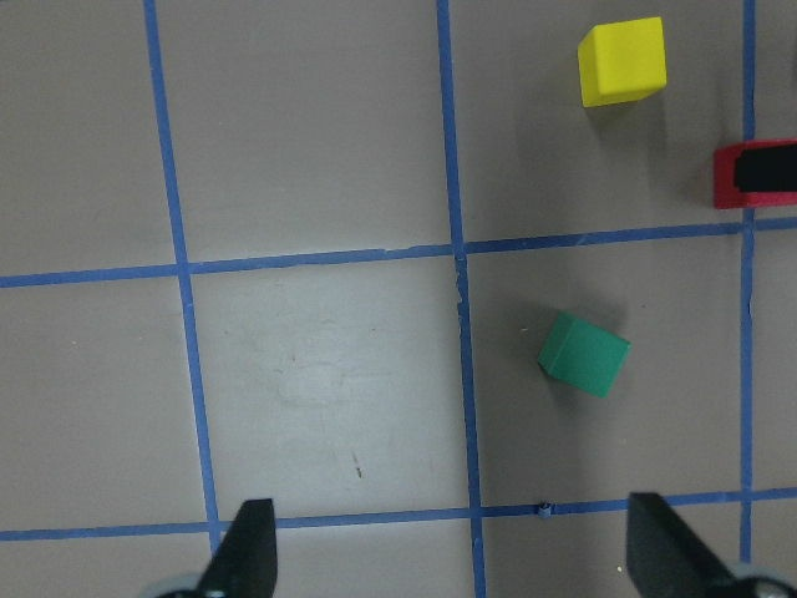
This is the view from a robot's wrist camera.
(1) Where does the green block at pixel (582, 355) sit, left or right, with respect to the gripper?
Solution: Right.
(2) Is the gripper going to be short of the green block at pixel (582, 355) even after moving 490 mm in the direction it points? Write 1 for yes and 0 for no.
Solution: 0
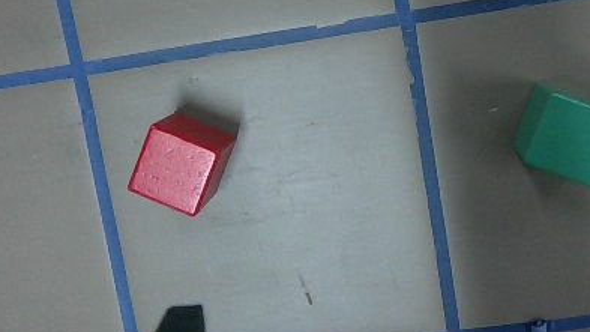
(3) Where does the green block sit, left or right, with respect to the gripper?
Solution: Right.
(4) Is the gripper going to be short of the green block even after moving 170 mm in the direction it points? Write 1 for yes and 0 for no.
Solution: 1
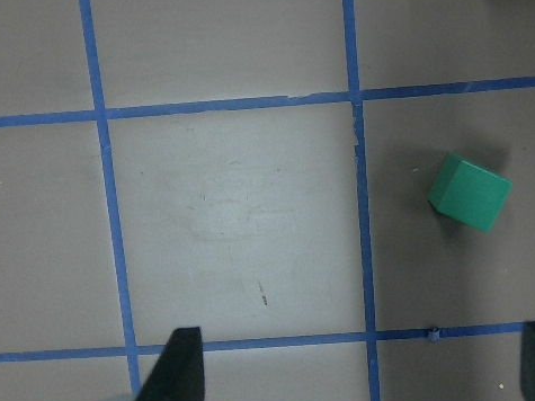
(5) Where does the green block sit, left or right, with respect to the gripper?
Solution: Right.
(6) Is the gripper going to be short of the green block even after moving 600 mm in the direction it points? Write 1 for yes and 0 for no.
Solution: 0
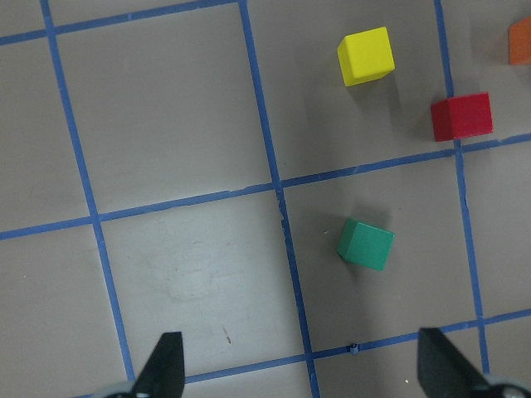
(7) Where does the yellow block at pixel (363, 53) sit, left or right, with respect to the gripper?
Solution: Right.
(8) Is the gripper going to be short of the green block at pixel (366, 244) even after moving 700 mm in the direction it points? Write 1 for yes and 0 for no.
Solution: 0
